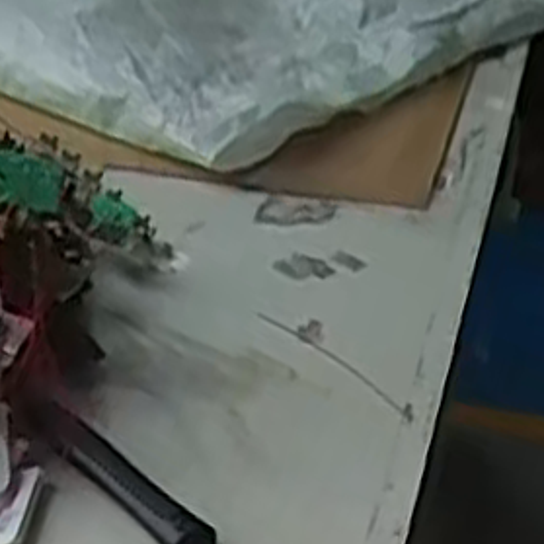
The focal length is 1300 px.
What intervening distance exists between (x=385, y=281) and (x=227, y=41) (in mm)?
388

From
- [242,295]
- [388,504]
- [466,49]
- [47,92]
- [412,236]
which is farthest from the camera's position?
[466,49]

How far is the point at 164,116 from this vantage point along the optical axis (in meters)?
0.954

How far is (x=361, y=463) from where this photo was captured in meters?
0.633

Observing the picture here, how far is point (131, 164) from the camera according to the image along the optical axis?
0.943 meters

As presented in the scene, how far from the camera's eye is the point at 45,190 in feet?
2.099

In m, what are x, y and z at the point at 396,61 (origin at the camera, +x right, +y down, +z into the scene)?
(0.108, -0.182, 1.138)

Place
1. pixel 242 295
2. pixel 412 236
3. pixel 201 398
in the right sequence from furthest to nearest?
pixel 412 236 → pixel 242 295 → pixel 201 398

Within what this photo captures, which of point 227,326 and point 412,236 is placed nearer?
point 227,326

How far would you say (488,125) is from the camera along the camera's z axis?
1.061 meters

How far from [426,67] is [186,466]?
610mm

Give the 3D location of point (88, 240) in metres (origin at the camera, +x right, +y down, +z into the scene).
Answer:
(-0.110, -0.019, 0.778)

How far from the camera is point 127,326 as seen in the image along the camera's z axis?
0.753 meters

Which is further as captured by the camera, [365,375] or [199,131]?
[199,131]

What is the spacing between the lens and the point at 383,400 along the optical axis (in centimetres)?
68.8

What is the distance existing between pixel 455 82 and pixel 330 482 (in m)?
0.588

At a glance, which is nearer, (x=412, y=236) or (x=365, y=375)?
(x=365, y=375)

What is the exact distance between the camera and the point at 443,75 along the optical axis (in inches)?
44.87

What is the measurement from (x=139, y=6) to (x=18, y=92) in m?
0.142

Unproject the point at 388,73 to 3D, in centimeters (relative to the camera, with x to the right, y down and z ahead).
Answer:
(10.0, -17.1, 112.7)

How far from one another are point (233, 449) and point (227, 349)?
0.307 ft

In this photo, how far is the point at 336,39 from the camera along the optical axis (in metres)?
1.163

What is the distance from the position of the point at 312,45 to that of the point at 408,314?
1.411 feet
